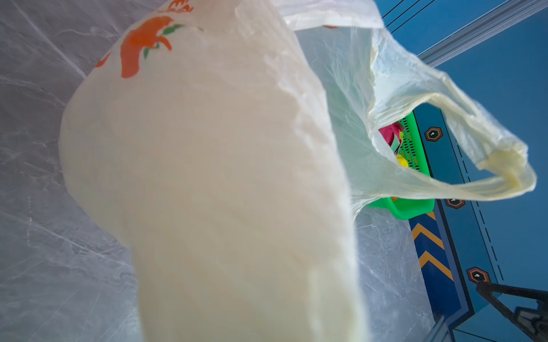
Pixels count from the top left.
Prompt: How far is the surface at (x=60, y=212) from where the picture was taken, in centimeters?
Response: Around 18.5 cm.

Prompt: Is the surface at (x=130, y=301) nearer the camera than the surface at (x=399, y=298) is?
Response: yes

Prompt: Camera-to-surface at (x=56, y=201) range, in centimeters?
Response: Maybe 18.5 cm.

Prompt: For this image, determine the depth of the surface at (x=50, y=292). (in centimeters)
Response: It's about 17.1 cm away.

